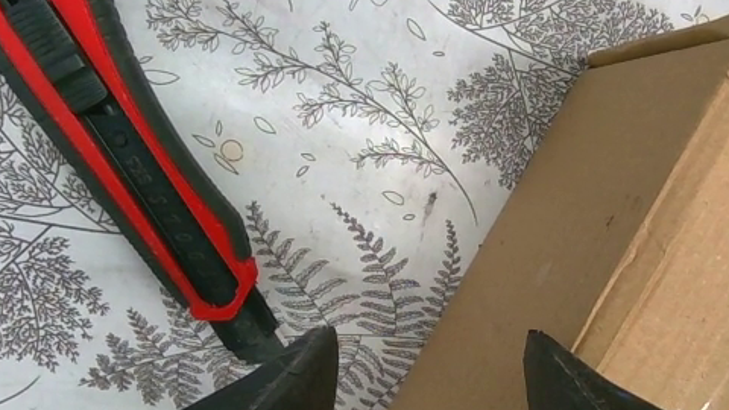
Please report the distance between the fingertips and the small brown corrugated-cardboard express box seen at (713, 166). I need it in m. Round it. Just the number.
0.08
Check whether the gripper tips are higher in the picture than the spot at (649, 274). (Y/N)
N
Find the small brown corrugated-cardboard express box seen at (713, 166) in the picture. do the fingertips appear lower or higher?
lower
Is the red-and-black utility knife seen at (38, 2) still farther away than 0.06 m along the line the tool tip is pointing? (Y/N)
Y
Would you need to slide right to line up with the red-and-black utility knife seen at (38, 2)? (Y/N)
N
